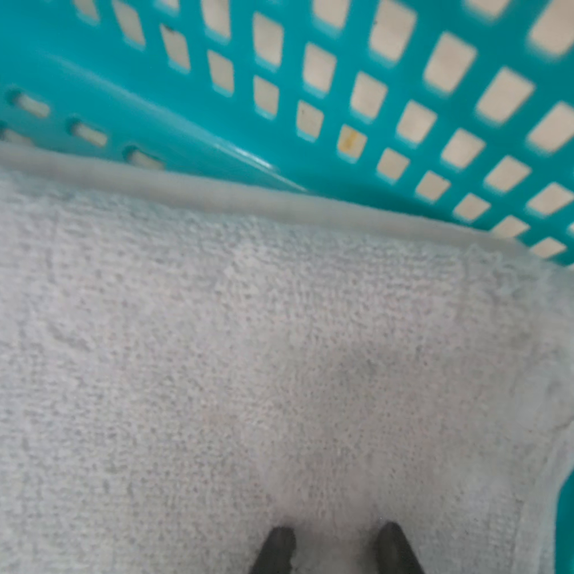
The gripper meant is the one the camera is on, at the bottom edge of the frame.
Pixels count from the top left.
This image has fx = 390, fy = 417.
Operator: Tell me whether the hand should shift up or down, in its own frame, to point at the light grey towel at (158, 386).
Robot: Shift up.
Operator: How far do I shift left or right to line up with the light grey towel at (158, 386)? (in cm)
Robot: Close to 4.1 centimetres to the left.
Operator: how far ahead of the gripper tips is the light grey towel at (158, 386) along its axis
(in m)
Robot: Approx. 0.014 metres.
